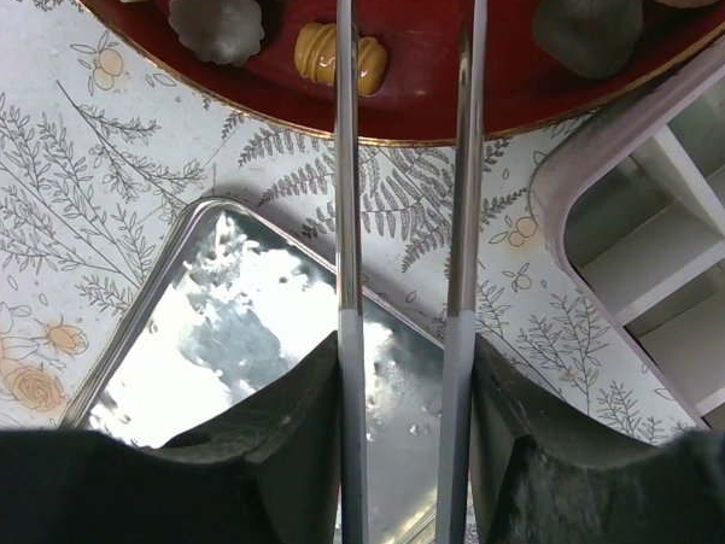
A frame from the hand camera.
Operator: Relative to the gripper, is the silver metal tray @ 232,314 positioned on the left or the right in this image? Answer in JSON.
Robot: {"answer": "left"}
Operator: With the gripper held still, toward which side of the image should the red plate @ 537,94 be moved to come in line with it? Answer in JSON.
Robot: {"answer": "left"}
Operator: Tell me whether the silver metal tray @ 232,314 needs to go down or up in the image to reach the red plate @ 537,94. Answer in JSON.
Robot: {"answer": "up"}
